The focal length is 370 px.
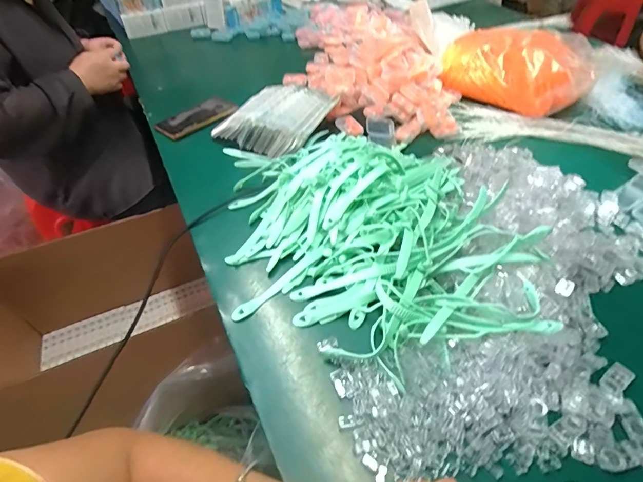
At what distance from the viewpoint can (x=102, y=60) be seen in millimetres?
782

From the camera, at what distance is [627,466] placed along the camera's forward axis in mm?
335

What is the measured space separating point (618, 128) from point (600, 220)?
1.050ft

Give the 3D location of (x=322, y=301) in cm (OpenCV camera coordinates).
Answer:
(0.1, 7.5, 45.4)

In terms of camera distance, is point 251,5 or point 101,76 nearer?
point 101,76

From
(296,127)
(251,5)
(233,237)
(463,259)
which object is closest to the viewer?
(463,259)

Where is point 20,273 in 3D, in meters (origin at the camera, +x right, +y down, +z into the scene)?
(-0.705, 0.077, 0.864)

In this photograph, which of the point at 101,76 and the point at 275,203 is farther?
the point at 101,76

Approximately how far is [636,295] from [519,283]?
182 mm

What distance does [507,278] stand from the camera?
1.450 feet

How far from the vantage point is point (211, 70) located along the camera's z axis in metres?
1.15

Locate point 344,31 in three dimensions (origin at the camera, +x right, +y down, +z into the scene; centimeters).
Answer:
(6.2, -56.0, 98.6)

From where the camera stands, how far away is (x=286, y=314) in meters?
0.45

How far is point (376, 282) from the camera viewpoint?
1.478ft

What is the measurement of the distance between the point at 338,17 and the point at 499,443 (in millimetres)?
1070

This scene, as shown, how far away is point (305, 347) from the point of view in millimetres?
422

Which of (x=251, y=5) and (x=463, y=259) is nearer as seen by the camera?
(x=463, y=259)

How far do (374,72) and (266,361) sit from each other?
0.63m

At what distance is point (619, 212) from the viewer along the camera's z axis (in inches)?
21.85

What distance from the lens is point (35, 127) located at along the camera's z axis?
715 millimetres

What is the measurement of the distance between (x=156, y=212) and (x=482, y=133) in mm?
770

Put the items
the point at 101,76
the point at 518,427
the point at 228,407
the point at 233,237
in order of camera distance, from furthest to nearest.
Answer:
the point at 228,407, the point at 101,76, the point at 233,237, the point at 518,427

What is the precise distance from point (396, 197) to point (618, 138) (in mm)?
519
